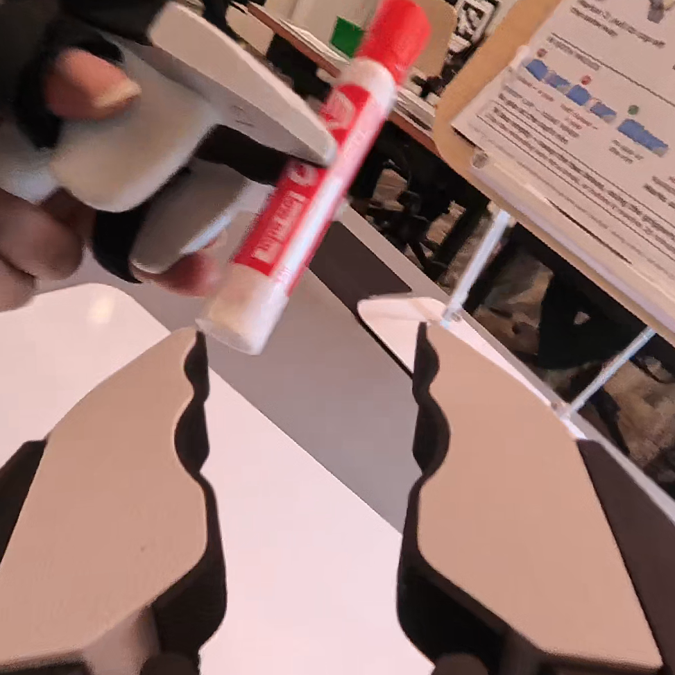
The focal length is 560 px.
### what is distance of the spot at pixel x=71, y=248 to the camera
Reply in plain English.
It's about 7.6 inches away.

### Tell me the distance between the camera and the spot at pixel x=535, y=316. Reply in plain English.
Roughly 133.4 inches from the viewpoint.

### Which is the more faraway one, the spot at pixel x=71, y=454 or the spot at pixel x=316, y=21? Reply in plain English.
The spot at pixel x=316, y=21 is further away.

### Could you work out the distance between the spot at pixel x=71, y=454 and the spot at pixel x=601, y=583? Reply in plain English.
It's about 3.1 inches.

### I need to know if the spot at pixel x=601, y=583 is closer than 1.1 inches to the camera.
nope

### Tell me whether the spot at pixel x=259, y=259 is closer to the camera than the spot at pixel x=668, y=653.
nope

